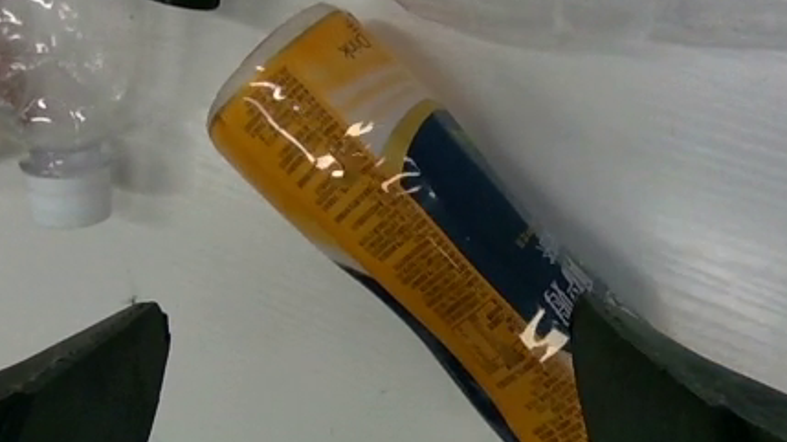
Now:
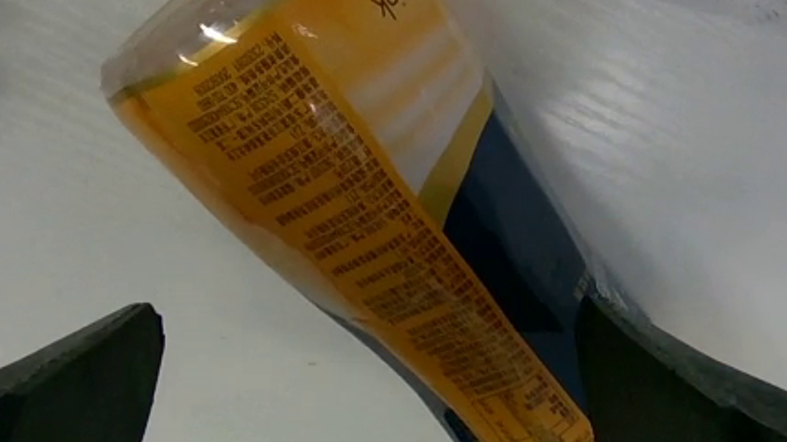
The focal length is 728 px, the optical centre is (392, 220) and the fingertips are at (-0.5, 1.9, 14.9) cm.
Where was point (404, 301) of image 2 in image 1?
[384, 239]
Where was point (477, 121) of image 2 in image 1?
[418, 117]
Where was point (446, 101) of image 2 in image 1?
[393, 103]
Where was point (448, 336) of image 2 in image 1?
[420, 268]
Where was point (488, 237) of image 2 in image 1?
[436, 192]
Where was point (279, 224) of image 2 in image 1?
[299, 187]
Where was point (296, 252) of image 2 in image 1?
[310, 206]
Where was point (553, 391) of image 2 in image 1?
[508, 313]
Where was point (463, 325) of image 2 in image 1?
[428, 256]
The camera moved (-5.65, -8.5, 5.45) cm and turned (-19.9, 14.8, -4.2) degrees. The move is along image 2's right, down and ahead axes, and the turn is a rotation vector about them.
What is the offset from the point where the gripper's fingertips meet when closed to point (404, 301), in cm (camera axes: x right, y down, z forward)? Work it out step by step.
Match in image 1: (384, 239)
Lens distortion: small
Corrected for the turn = (384, 239) rotated by (19.9, -14.8, 4.2) degrees = (192, -36)
Shift in y = -36 - 301 = -337 px
Pixels from centre = -36 - 220 = -256 px
Depth = (focal length × move down - pixels from centre × move ahead) / shift = (728 × (-8.5) - (-256) × 5.45) / (-337) = (-6188 - (-1395.2)) / (-337) = -4792.8 / (-337) = 14.2 cm
Right of the camera = (x - centre x) × depth / focal length = (404 - 392) × 14.2 / 728 = 0.2 cm
Down from the camera = (y - centre y) × depth / focal length = (301 - 220) × 14.2 / 728 = 1.6 cm
From the fingertips = (right, down, depth) - fingertips = (0.2, 1.6, 14.2) - (-0.5, 1.9, 14.9) = (0.7, -0.3, -0.7) cm
If I closed now, would that point be between the fingertips? yes
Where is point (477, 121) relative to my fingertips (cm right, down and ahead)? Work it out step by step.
Match in image 1: (418, 117)
Lens distortion: small
Corrected for the turn = (418, 117) rotated by (19.9, -14.8, 4.2) degrees = (236, -179)
Shift in y = -179 - 121 = -300 px
Pixels from centre = -179 - 220 = -399 px
Depth = (focal length × move down - pixels from centre × move ahead) / shift = (728 × (-8.5) - (-399) × 5.45) / (-300) = (-6188 - (-2174.55)) / (-300) = -4013.45 / (-300) = 13.4 cm
Right of the camera = (x - centre x) × depth / focal length = (477 - 392) × 13.4 / 728 = 1.6 cm
Down from the camera = (y - centre y) × depth / focal length = (121 - 220) × 13.4 / 728 = -1.8 cm
From the fingertips = (right, down, depth) - fingertips = (1.6, -1.8, 13.4) - (-0.5, 1.9, 14.9) = (2.1, -3.7, -1.5) cm
If I closed now, would that point be between the fingertips? no
